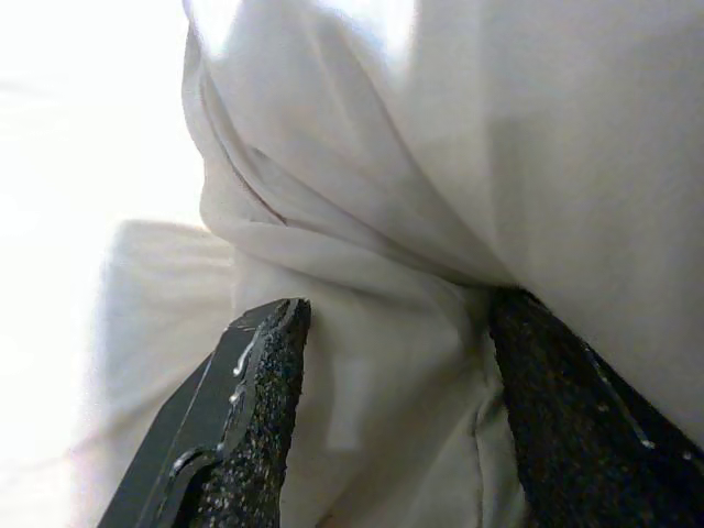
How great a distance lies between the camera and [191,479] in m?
0.059

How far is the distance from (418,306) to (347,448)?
3.5 cm

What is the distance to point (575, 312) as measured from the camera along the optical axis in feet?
0.232

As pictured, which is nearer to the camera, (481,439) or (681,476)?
(681,476)

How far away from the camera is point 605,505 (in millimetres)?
62

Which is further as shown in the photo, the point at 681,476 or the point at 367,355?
the point at 367,355

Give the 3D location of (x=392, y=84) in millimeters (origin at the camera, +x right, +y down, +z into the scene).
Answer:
(6, -29, 72)

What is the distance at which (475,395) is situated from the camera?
0.100m

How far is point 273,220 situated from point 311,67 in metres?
0.043

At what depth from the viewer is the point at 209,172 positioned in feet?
0.449

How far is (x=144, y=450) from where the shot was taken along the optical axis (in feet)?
0.210

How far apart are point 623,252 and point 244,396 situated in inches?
2.33

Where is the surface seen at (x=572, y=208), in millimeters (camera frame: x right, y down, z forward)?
(30, -8, 62)

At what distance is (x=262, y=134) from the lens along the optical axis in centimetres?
10.3

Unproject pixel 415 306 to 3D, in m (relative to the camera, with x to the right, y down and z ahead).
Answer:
(0.013, 0.009, 0.101)

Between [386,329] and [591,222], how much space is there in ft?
0.169

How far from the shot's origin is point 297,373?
0.096m

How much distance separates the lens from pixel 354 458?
0.323 ft

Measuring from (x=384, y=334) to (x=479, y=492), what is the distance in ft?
0.121

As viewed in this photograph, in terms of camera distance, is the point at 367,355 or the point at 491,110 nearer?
the point at 491,110
